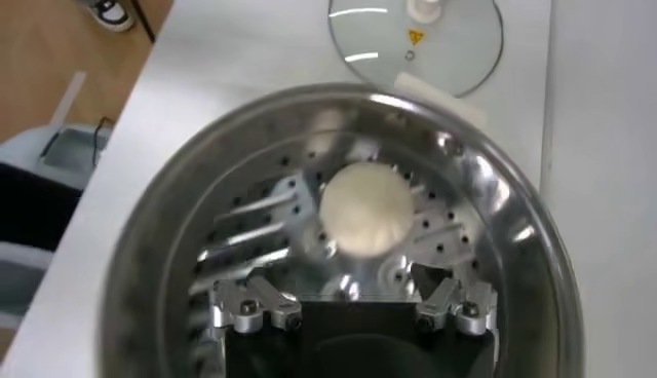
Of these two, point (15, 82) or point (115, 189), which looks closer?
point (115, 189)

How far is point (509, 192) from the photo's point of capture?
243 mm

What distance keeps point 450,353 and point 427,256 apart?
15.7 cm

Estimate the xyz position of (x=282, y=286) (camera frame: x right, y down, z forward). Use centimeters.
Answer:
(-4.0, 7.5, 27.6)

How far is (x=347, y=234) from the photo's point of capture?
0.259 m

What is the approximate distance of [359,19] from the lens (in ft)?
1.740

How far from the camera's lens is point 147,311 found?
23.6cm

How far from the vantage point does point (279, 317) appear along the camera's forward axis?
147 mm

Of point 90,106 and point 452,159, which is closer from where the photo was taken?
point 452,159

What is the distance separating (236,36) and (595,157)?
22.29 inches

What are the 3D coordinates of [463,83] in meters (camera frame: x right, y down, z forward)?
(0.201, -0.167, 0.519)

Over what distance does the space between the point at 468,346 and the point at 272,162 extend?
213mm

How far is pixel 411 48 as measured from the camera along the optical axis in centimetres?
51.3

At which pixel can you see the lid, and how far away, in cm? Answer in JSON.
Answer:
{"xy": [416, 36], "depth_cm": 51.6}

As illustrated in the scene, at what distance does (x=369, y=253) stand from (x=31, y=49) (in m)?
1.668

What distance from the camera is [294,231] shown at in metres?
0.287

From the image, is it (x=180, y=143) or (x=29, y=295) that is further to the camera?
(x=29, y=295)

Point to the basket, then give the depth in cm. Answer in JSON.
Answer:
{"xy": [154, 236], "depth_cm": 23.1}

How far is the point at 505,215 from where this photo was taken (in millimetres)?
261
